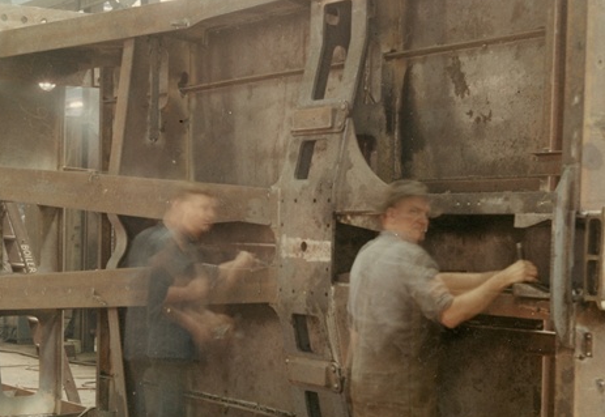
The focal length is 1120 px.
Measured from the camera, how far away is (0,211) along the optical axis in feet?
31.3

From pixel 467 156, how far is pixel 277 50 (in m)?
1.55

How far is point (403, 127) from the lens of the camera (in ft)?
18.1

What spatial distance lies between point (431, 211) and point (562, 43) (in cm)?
90

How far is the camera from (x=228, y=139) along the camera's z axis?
262 inches

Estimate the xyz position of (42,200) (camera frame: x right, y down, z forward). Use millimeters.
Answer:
(-1672, -52, 7131)

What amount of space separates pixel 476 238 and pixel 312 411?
4.07 feet

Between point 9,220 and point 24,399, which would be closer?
point 24,399

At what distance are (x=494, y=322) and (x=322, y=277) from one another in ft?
2.71

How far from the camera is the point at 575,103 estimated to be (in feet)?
14.3

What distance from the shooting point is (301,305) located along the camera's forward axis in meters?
5.46

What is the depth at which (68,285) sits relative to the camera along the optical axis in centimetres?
701

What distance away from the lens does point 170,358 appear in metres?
5.83

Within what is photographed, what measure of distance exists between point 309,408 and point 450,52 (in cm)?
186

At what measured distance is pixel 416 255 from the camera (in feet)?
15.1

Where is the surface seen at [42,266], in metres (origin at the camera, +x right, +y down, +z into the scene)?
(-1.80, 0.40, 7.68)

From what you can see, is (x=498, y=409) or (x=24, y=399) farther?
(x=24, y=399)

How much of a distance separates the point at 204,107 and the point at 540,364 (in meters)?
2.82

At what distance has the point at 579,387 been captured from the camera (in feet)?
14.2

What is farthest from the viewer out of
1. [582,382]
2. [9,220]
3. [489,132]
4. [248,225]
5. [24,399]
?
[9,220]

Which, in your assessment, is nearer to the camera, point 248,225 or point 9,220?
point 248,225

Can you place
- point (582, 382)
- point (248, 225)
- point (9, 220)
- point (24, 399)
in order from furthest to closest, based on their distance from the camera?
1. point (9, 220)
2. point (24, 399)
3. point (248, 225)
4. point (582, 382)

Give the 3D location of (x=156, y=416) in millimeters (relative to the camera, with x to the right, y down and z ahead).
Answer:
(-780, 1109, 5918)
